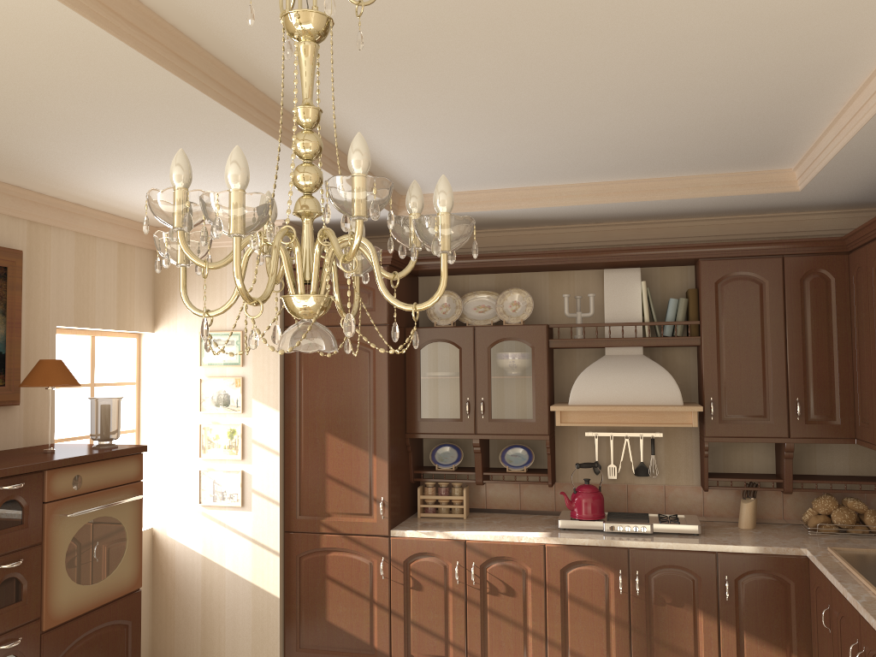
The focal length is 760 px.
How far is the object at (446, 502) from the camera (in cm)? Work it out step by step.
Endpoints: (417, 500), (468, 500)
Real size ≈ 29.1 cm
Apparent size = 468 - 417 = 51 px
Depth = focal length * real size / apparent size = 760 * 29.1 / 51 = 433.6 cm
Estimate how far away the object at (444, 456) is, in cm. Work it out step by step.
Endpoints: (430, 456), (463, 456)
Real size ≈ 19.2 cm
Apparent size = 463 - 430 = 33 px
Depth = focal length * real size / apparent size = 760 * 19.2 / 33 = 442.2 cm
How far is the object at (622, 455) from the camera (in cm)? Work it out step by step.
Endpoints: (624, 437), (634, 475)
Real size ≈ 22.4 cm
Apparent size = sqrt((634 - 624)^2 + (475 - 437)^2) = 39 px
Depth = focal length * real size / apparent size = 760 * 22.4 / 39 = 436.5 cm
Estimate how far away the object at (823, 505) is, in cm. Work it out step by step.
Endpoints: (833, 496), (816, 513)
Real size ≈ 12.1 cm
Apparent size = sqrt((833 - 816)^2 + (513 - 496)^2) = 24 px
Depth = focal length * real size / apparent size = 760 * 12.1 / 24 = 383.2 cm
